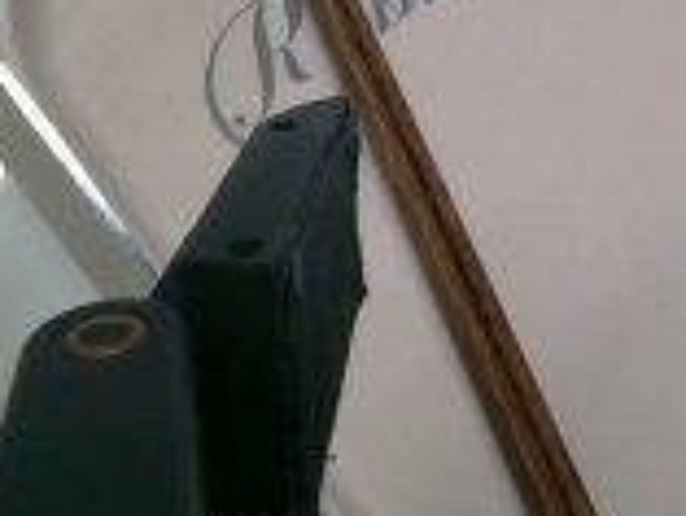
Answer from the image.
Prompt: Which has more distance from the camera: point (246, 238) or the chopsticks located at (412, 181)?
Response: chopsticks located at (412, 181)

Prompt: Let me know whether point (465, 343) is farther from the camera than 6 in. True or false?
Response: true

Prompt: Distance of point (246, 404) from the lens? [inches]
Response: 3.2

